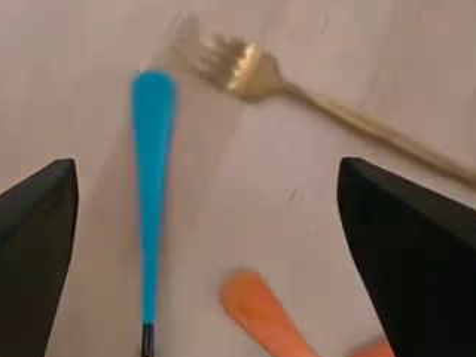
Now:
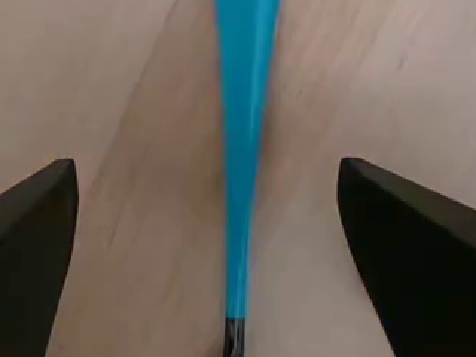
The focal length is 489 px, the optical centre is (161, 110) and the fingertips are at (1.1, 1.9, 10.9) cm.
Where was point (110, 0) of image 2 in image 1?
[77, 148]
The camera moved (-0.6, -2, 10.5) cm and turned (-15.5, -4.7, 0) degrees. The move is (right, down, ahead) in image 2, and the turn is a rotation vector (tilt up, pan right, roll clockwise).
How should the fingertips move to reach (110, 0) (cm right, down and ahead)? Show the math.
Same point in image 1: (77, 148)
Lens distortion: small, but the parallax is too slight for a reliable depth
Depth by eye ≈ 12.2 cm
Right of the camera = (x − centre x) × depth ÷ focal length = (110 − 161) × 12.2 ÷ 489 = -1.3 cm
Down from the camera = (y − centre y) × depth ÷ focal length = (0 − 110) × 12.2 ÷ 489 = -2.7 cm
Offset = (right, down, depth) − fingertips = (-1.3, -2.7, 12.2) − (1.1, 1.9, 10.9) = (-2.4, -4.6, 1.3) cm
Between the fingers? no
